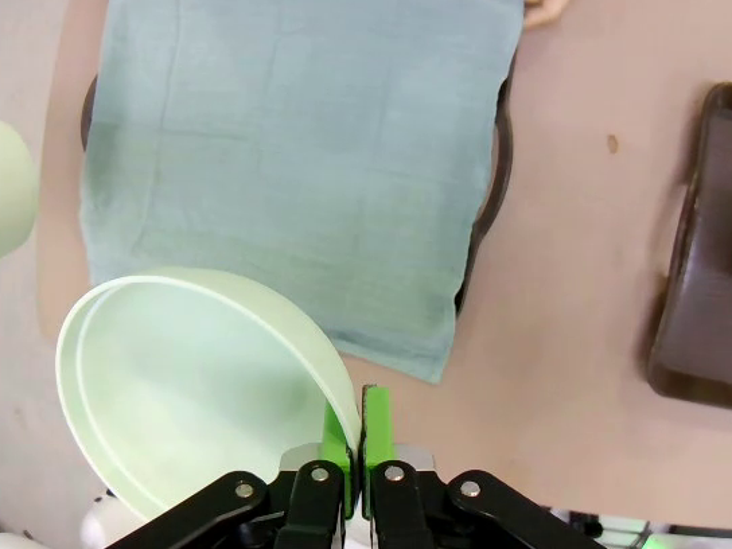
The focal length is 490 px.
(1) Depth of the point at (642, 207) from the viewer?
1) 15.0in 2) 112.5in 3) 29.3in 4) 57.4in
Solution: 1)
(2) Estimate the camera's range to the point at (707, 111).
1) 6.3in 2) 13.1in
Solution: 2)
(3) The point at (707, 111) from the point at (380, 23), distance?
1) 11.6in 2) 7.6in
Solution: 1)
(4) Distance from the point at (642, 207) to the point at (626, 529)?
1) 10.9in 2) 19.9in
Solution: 2)
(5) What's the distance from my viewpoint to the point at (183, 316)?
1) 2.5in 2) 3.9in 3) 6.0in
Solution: 3)
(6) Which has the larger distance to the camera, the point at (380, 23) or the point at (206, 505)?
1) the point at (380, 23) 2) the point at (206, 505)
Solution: 1)
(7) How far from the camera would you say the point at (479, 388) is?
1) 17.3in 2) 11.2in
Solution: 1)
